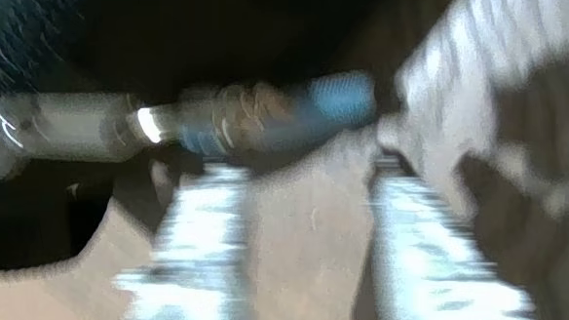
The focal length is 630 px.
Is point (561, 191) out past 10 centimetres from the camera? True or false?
true
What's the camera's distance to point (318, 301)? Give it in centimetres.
approximately 27.6 centimetres
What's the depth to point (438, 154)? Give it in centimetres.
approximately 25.1 centimetres
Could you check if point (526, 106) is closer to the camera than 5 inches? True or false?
false
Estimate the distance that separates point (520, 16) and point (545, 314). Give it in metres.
approximately 0.114 metres
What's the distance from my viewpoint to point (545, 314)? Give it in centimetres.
approximately 24.7 centimetres
